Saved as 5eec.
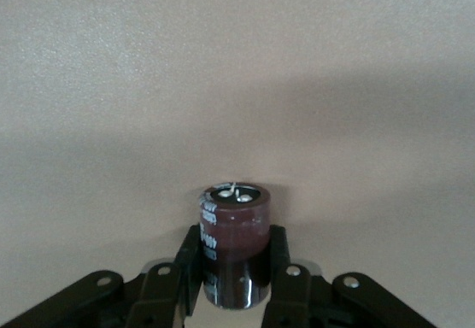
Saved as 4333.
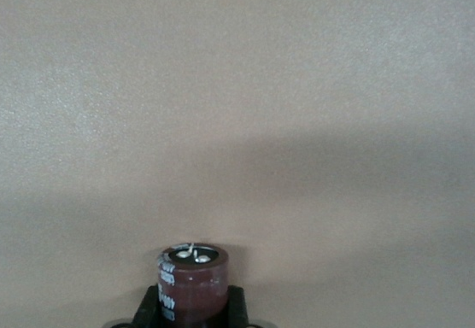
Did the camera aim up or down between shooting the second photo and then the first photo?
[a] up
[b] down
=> b
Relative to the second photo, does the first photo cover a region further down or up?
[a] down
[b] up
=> a
